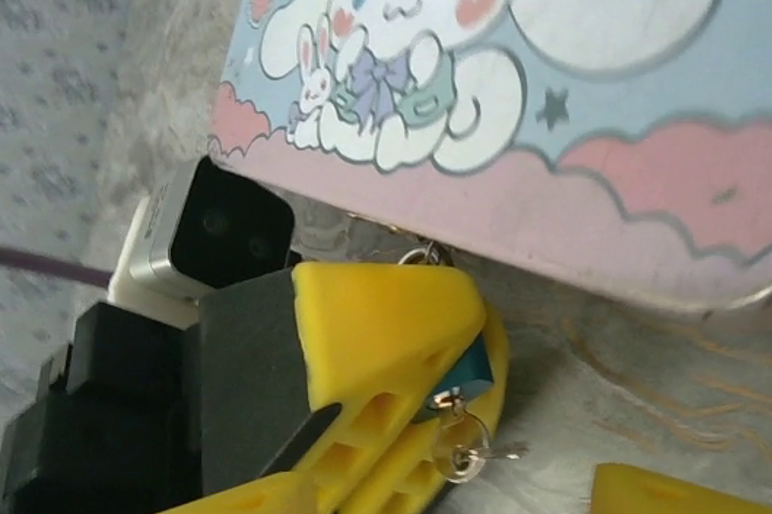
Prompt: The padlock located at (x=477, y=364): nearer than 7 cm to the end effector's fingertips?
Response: yes

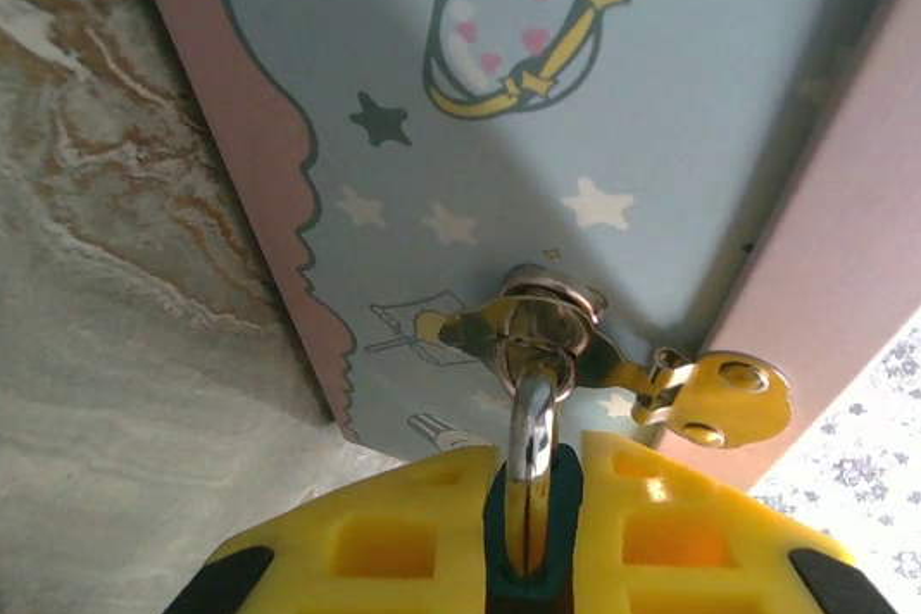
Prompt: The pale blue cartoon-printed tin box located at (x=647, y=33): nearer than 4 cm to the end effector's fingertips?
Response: no

